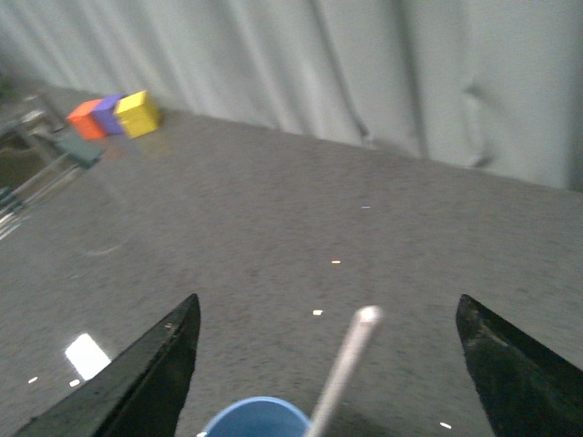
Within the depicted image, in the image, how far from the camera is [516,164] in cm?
39.2

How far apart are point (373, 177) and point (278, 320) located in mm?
219

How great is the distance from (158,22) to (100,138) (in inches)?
13.28

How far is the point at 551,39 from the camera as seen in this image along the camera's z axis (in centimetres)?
27.7

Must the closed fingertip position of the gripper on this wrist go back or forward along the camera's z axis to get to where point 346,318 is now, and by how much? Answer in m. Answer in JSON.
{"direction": "forward", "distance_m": 0.247}

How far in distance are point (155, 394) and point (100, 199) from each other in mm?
656

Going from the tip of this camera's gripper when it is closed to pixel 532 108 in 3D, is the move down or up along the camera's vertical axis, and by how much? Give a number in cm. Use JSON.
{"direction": "up", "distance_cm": 12.7}

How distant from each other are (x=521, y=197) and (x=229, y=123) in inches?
19.53

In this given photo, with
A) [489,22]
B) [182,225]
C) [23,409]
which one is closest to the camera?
[489,22]

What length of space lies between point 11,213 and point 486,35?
86.0cm

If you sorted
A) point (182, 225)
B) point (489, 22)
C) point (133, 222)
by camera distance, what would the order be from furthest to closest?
point (133, 222), point (182, 225), point (489, 22)

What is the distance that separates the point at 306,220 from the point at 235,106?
299 mm

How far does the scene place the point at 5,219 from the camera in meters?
0.714

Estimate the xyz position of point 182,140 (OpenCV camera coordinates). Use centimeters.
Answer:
(-21.0, -15.8, 69.6)

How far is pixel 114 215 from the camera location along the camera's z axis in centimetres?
59.4

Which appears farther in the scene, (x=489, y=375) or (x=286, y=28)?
(x=286, y=28)

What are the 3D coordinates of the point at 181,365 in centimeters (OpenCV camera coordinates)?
(-2.6, 3.3, 8.4)

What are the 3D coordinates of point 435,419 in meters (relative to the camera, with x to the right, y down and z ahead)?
(0.108, 0.148, 0.270)

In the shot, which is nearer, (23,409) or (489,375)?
(489,375)

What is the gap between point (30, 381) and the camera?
1.344 feet

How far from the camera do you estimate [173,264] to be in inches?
18.49

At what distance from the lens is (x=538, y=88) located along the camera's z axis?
1.021 ft

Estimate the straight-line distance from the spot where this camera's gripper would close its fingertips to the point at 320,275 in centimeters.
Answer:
29.3

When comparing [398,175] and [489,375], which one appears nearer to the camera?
[489,375]

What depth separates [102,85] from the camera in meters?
0.961

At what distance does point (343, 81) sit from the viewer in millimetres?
443

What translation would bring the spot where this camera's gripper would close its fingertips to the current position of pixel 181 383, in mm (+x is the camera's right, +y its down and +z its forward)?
(-34, 16, -15)
